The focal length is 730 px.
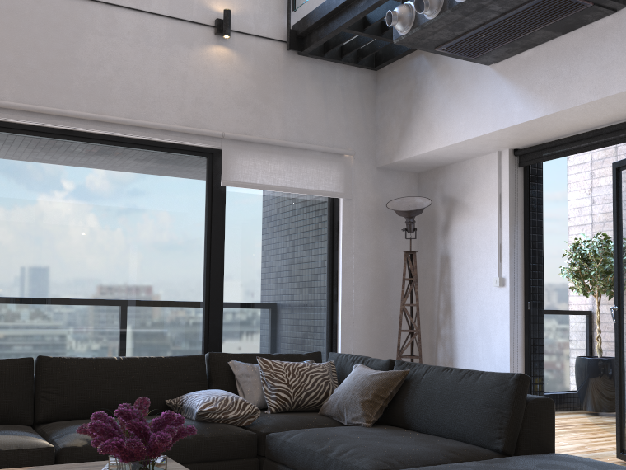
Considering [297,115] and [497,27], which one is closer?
[497,27]

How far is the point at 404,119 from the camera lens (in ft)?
17.3

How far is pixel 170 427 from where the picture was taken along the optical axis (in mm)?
2177

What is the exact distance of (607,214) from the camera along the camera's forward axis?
26.3ft

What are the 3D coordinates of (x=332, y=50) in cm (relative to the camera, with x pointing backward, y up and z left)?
(-540, 134, -14)

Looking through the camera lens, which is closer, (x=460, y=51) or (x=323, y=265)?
(x=460, y=51)

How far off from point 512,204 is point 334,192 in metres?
1.27

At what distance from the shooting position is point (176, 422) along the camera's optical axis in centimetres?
229

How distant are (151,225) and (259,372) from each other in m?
1.26

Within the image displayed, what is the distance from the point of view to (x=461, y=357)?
202 inches

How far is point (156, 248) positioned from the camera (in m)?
4.77

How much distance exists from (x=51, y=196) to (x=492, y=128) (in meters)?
2.72

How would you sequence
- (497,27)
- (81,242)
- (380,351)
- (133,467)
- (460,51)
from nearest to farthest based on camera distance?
1. (133,467)
2. (497,27)
3. (460,51)
4. (81,242)
5. (380,351)

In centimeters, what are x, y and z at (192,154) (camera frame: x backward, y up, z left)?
(-492, 54, 81)

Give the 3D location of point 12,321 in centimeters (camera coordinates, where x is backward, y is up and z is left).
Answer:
(-431, -52, 178)

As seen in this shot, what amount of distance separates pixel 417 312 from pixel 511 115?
1617 millimetres

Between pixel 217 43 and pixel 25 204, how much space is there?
167 centimetres

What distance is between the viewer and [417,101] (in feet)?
16.9

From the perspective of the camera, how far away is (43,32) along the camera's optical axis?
4.47 meters

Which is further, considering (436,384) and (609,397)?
(609,397)

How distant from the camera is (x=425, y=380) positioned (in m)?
3.66

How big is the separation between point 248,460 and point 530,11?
104 inches

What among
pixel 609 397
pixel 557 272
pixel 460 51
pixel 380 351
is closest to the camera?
pixel 460 51
